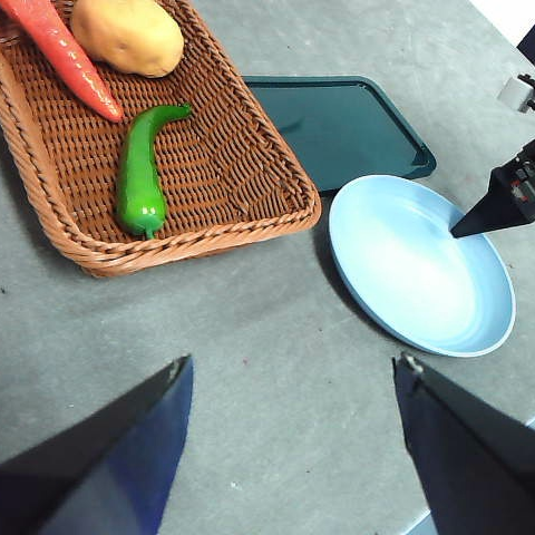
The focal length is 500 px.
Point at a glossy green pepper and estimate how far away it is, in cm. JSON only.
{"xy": [139, 167], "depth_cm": 35.4}
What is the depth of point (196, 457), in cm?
30.2
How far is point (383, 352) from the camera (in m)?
0.41
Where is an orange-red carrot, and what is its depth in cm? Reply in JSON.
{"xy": [66, 50], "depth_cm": 37.7}
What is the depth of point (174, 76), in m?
0.46
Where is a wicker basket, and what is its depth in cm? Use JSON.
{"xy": [211, 239], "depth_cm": 31.6}
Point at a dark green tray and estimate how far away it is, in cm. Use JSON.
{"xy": [338, 124], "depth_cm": 56.7}
